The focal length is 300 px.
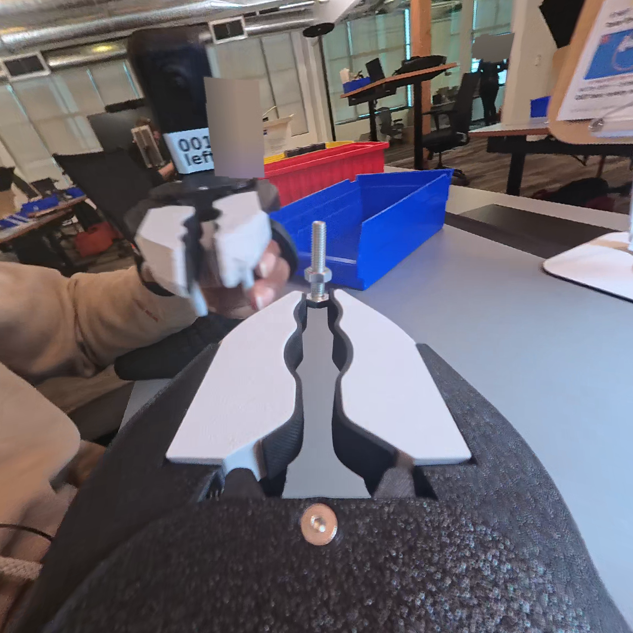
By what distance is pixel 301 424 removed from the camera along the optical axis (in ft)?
0.267

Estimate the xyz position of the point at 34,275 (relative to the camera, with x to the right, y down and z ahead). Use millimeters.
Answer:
(-312, -45, 335)

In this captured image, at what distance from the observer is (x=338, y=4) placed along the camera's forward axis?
16.127 ft

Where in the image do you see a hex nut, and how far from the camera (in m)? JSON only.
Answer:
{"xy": [317, 275], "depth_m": 0.121}

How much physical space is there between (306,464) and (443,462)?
0.193 meters

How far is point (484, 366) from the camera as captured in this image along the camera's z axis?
0.277 m

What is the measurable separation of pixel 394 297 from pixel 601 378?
0.219 m

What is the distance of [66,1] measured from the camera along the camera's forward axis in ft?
12.220

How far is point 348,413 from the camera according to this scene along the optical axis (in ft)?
0.239

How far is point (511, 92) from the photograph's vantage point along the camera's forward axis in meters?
4.085

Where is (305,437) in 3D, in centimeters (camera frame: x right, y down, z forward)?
(-0.9, 10.2, 25.4)

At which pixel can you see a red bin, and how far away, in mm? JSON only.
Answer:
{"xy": [325, 168], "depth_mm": 838}

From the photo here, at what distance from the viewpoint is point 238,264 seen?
0.134m

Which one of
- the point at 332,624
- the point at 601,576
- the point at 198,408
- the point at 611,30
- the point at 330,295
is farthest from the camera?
the point at 611,30

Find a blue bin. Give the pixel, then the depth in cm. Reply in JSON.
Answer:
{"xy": [387, 219], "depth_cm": 40.9}

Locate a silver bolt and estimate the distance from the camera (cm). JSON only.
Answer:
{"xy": [317, 245], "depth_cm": 11.7}

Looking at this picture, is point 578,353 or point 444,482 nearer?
point 444,482

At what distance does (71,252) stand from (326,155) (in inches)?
195.75

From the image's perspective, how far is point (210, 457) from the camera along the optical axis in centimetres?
6.4

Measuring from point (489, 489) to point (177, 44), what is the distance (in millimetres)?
249

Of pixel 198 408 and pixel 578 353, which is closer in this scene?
pixel 198 408
